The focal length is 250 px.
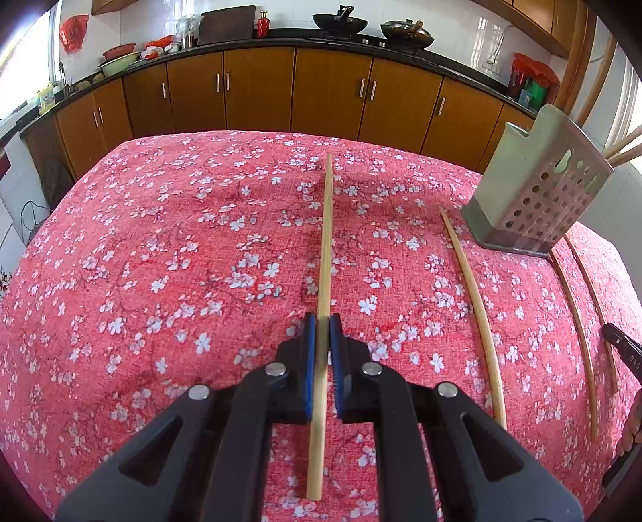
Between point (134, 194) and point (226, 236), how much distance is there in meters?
0.13

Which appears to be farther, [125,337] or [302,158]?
[302,158]

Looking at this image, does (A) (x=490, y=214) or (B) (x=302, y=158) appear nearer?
(A) (x=490, y=214)

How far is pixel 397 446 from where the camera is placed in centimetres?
4.3

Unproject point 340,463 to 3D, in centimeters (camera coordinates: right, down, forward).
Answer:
(1.0, 9.4, 8.7)

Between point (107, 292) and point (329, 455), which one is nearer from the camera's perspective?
point (329, 455)

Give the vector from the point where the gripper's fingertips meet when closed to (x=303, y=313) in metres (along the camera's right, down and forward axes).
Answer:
(-0.009, -0.006, 0.005)

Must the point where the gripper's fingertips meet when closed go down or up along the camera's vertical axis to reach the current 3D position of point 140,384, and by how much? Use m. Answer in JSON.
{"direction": "down", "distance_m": 0.030}

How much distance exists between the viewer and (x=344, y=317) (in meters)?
0.14

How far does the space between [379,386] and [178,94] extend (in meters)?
1.65

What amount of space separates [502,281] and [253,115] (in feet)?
4.67

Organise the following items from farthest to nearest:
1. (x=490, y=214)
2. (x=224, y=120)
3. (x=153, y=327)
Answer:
(x=224, y=120), (x=490, y=214), (x=153, y=327)

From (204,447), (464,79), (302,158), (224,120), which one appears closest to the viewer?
(204,447)

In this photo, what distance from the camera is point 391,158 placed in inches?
10.52

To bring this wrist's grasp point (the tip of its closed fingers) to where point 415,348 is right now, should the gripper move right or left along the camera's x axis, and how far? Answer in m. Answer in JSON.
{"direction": "right", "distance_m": 0.056}

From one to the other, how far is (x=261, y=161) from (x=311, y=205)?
0.09m

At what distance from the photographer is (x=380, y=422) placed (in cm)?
5.3

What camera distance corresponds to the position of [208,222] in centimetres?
17.3

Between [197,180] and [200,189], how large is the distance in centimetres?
1.7

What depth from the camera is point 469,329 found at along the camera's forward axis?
139mm

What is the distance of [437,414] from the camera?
2.17 inches

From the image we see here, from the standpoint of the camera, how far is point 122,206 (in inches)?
6.94

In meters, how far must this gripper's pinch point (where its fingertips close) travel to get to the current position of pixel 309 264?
0.04

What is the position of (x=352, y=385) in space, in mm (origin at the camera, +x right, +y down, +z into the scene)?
(11, 39, 71)

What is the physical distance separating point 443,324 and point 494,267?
8.9 centimetres

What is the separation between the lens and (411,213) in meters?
0.21

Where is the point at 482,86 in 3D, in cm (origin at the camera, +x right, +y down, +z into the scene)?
(90.1, -97.0, 87.5)
